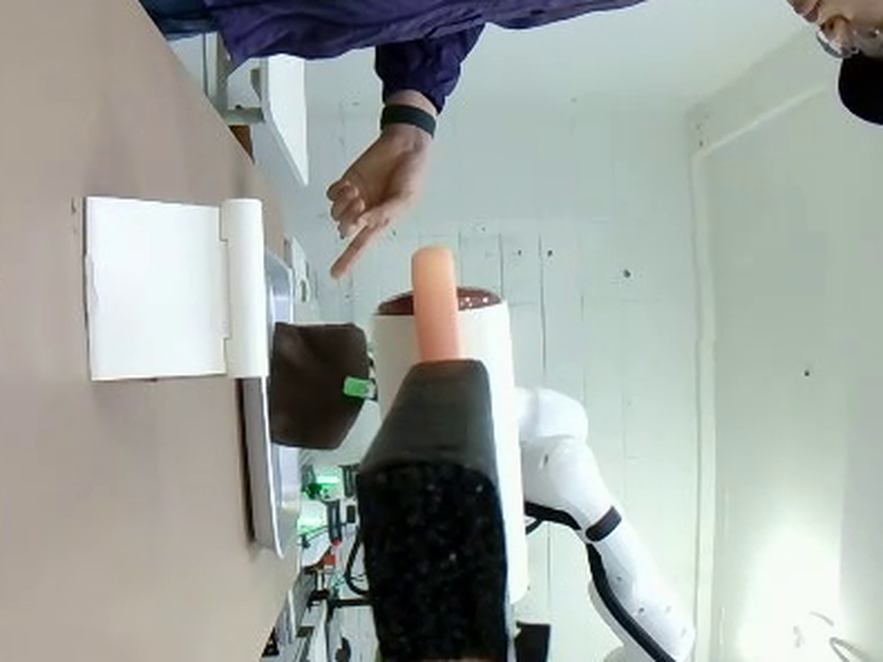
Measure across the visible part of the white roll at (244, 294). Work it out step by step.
Actual span ≈ 10.6 cm
Endpoints: (240, 199), (249, 376)
Span in the image = √((249 - 240)² + (376 - 199)²) = 177 px
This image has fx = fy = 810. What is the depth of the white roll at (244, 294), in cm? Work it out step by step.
Distance from the camera = focal length × actual span / span in the image = 810 × 10.6 / 177 = 48.5 cm
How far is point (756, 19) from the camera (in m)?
2.930
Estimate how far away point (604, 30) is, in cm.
332.5
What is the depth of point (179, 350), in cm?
45.7
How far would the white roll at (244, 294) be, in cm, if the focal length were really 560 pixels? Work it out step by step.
Distance from the camera = focal length × actual span / span in the image = 560 × 10.6 / 177 = 33.5 cm
